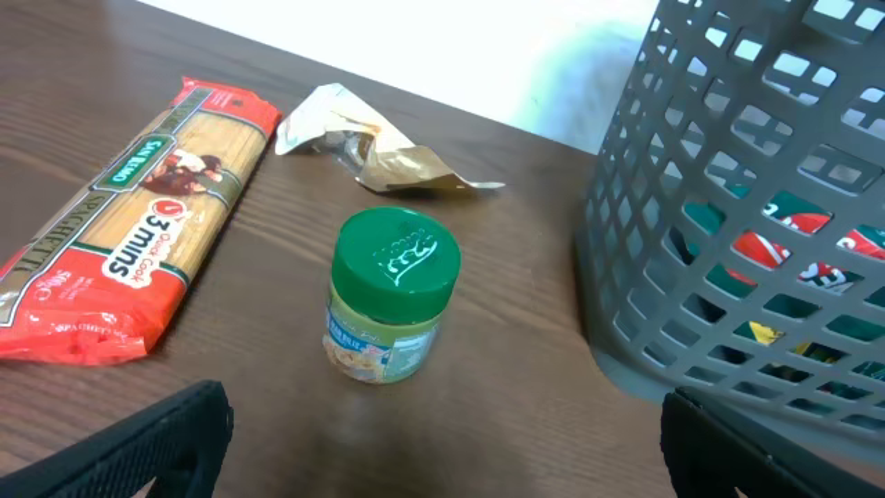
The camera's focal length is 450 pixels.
Consider two claims. First: the green-lidded jar is farther from the lens than the crumpled beige wrapper. Second: the crumpled beige wrapper is farther from the lens than the green-lidded jar. Which one is wrong, the first claim or the second claim? The first claim
Rebuilding this photo as paper cutout layers, should the crumpled beige wrapper be placed in front of the green-lidded jar? No
